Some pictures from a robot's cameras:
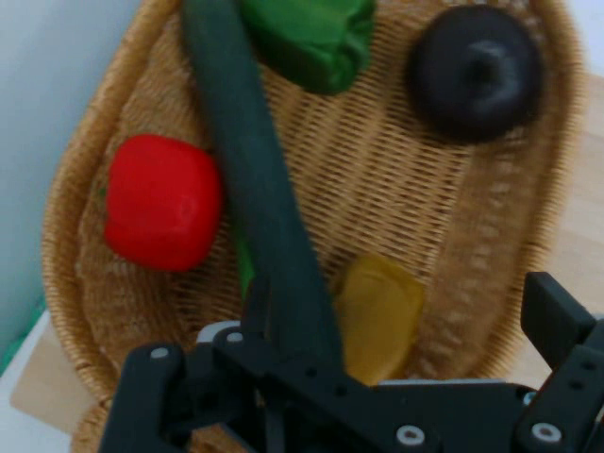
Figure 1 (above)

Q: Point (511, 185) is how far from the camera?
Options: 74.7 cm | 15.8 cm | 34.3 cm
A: 34.3 cm
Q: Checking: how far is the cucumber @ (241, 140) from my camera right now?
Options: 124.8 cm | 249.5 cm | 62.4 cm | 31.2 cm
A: 31.2 cm
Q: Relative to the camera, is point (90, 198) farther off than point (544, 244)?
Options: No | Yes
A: Yes
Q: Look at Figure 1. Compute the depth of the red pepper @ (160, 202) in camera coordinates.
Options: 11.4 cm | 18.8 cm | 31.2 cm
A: 31.2 cm
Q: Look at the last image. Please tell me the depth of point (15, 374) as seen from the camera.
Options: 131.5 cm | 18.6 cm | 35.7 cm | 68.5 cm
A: 35.7 cm
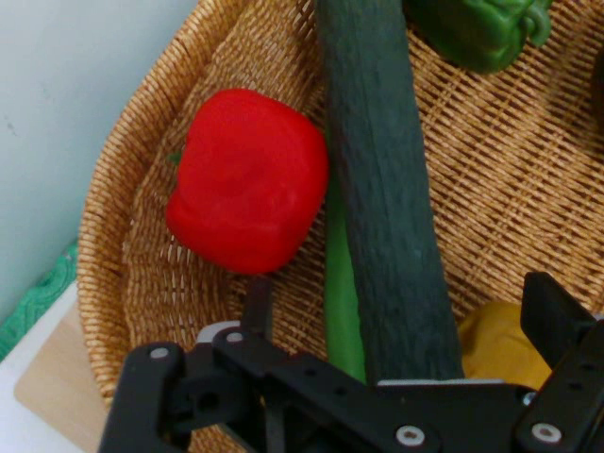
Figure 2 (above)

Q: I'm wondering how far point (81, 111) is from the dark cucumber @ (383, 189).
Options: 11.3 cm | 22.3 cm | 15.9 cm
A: 22.3 cm
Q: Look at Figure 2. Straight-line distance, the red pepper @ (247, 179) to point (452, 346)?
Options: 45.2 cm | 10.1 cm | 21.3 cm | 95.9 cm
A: 10.1 cm
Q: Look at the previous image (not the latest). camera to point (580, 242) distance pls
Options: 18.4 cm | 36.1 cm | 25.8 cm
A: 36.1 cm
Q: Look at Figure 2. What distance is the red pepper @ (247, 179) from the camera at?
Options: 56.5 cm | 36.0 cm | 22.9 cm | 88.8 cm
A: 22.9 cm
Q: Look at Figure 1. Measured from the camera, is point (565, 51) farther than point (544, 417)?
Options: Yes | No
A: Yes
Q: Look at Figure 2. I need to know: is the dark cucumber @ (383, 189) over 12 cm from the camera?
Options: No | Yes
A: Yes
